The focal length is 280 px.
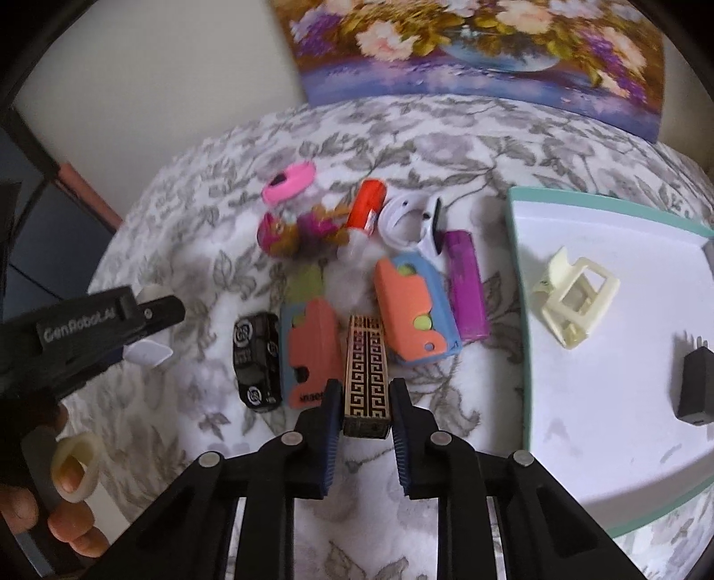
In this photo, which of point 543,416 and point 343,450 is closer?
point 543,416

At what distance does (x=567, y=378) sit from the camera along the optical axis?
0.129m

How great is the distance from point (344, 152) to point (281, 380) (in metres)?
0.247

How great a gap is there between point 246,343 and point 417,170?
0.209 meters

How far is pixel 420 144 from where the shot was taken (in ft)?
0.745

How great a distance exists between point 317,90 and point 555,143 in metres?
0.360

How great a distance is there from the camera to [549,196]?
151 millimetres

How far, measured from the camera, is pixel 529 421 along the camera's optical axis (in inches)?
4.38

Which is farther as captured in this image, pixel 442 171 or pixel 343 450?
pixel 442 171

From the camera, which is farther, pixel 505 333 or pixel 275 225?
pixel 275 225

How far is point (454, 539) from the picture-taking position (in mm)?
41

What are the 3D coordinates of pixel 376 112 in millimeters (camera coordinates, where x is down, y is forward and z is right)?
(-272, 297, 19)

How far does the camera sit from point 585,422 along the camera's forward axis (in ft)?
0.375

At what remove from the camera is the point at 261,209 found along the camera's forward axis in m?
0.254

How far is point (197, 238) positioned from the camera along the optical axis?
0.936 ft

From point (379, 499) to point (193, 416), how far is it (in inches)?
6.46

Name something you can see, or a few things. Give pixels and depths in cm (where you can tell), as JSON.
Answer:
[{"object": "purple lighter", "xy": [467, 286], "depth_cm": 16.4}, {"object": "pink band", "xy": [290, 181]}, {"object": "black charger", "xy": [696, 384]}, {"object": "orange tube", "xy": [368, 205], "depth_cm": 19.6}, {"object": "white clip", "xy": [411, 219], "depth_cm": 20.6}, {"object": "flower painting", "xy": [482, 54]}]

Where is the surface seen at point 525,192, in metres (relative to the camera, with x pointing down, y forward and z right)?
(-0.086, 0.155, 0.116)
